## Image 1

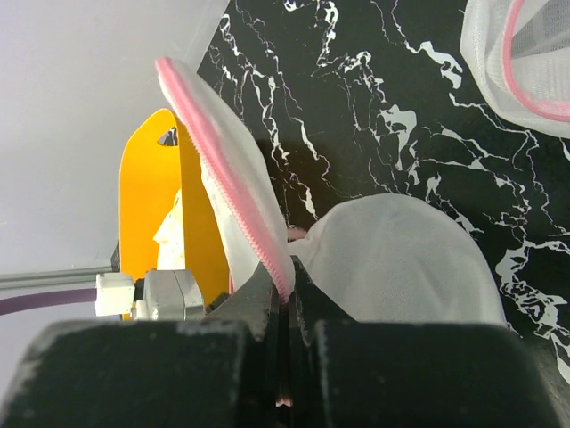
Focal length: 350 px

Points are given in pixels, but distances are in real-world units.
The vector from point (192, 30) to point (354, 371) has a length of 59.9 centimetres.
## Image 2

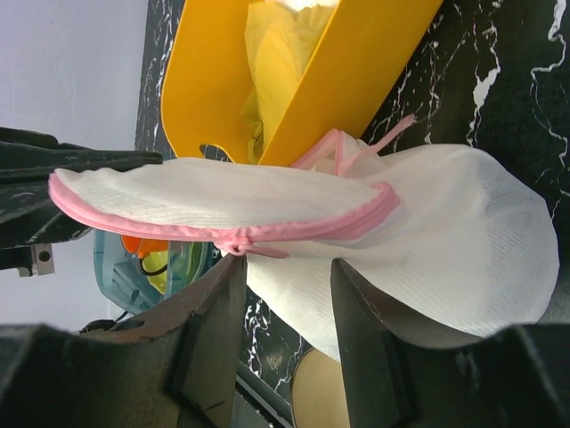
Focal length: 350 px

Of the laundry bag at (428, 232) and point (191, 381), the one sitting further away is the laundry bag at (428, 232).
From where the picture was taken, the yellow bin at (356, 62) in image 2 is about 24.9 centimetres away.
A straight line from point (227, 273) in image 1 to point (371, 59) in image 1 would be 24.8 centimetres long.
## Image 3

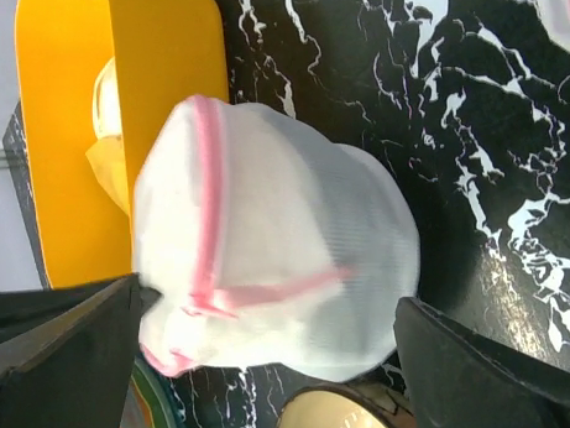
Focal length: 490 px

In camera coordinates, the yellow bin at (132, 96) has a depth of 34.9 centimetres.
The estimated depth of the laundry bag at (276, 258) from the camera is 22.9 centimetres.
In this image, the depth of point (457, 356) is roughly 9.3 centimetres.
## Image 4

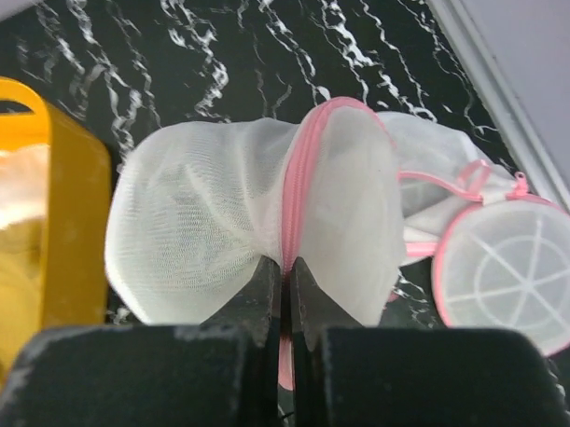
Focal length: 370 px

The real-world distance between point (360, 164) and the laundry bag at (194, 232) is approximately 8.2 centimetres.
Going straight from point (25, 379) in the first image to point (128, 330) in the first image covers 0.9 centimetres.
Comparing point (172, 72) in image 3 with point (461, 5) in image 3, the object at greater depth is point (172, 72) in image 3.
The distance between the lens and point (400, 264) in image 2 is 17.2 centimetres.
